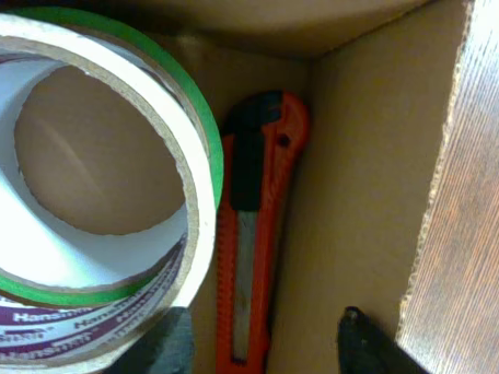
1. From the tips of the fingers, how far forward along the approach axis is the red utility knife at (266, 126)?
Roughly 7.4 centimeters.
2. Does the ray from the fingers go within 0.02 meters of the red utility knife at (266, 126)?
No.
